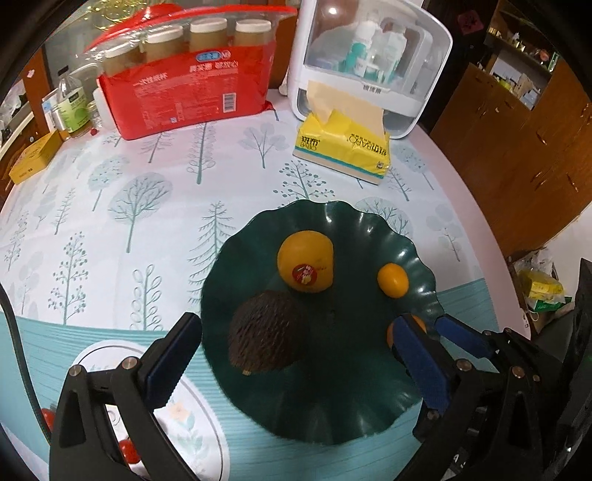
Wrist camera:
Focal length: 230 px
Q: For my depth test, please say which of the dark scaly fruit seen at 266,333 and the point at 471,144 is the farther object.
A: point at 471,144
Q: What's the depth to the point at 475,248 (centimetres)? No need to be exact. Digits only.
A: 29
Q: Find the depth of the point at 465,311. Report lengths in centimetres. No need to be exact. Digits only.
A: 23
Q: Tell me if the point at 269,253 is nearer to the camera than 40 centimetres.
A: Yes.
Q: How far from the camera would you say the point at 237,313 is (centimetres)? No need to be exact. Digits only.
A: 15
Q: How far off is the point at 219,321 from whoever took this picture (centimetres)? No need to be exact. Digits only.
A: 18
